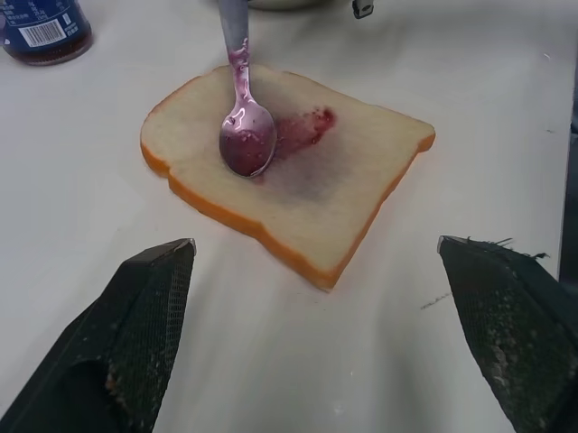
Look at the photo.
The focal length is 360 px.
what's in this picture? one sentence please a metal spoon is spreading dark red jam on a slice of white bread lying on a white surface, with two dark gripper fingers in the foreground.
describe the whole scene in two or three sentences a slice of white bread with a brown crust sits on a white tabletop, with a smear of red jam and a jam-stained metal spoon resting on it. part of a dark jar with a barcode on its label is visible at the top left. two dark, textured gripper fingers reach in from the lower left and lower right.
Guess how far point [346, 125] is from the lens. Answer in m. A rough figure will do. 0.19 m
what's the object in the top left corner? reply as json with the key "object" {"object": "jar with a barcode on its label"}
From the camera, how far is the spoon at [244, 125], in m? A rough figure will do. 0.17 m
